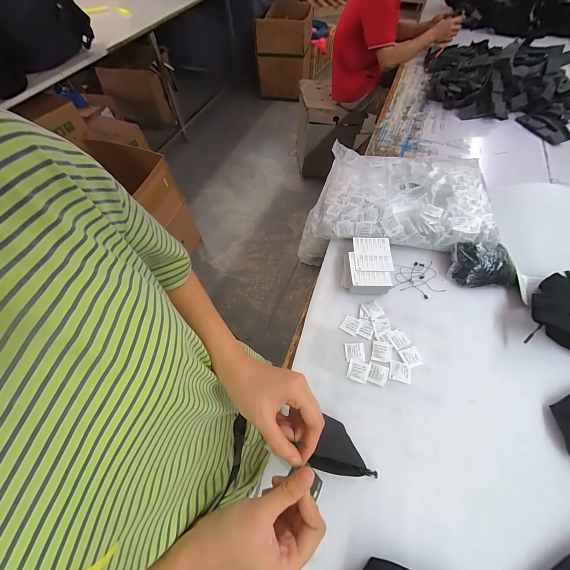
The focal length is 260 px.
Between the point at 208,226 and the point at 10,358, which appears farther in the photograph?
the point at 208,226

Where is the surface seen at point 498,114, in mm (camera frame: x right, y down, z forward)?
(896, -718, 1095)

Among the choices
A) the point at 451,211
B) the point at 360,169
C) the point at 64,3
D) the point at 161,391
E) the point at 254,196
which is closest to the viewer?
the point at 161,391

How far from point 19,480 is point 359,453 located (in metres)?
0.459

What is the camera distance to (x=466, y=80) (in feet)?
3.592

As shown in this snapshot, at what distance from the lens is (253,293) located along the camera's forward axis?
1.590 meters

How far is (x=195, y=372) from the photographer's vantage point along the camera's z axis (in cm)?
24.4

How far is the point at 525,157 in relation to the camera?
934 millimetres

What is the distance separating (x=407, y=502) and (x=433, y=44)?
6.211 ft

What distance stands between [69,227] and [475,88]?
142.5cm

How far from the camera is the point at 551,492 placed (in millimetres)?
437

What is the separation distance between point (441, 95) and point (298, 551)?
1.544m

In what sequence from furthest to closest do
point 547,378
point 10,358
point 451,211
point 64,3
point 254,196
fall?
point 254,196
point 64,3
point 451,211
point 547,378
point 10,358

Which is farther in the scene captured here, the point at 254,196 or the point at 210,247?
the point at 254,196

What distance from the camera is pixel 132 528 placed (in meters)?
0.202

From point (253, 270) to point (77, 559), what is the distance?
1520mm

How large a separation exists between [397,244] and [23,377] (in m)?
0.727

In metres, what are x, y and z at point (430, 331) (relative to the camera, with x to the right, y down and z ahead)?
(0.328, 0.104, 0.592)

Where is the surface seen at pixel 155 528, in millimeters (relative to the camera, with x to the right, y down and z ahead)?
(-108, 204, 225)

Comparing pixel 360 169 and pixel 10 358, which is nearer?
pixel 10 358

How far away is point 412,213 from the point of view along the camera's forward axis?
667 millimetres

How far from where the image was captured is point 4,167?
0.146 meters

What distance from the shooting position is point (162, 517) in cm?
23.1
